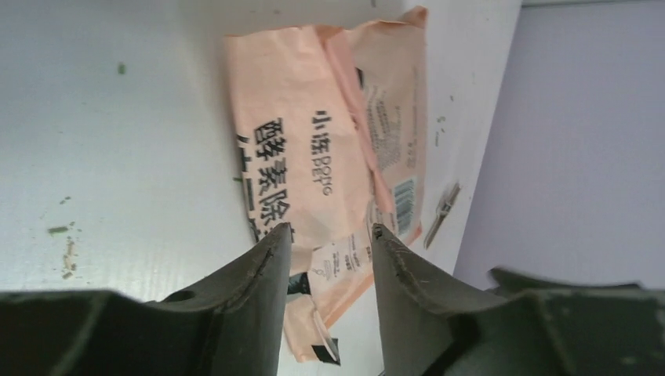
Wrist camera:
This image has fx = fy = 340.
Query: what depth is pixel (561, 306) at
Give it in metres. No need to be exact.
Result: It's 0.03 metres away.
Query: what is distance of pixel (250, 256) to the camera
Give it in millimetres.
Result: Roughly 103 millimetres from the viewpoint.
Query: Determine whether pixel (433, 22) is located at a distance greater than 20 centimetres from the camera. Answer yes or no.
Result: Yes.
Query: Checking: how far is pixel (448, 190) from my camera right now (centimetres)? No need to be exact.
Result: It's roughly 59 centimetres from the lens.
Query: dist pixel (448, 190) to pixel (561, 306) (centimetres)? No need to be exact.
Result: Roughly 58 centimetres in a straight line.
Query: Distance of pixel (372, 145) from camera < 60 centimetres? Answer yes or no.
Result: Yes.
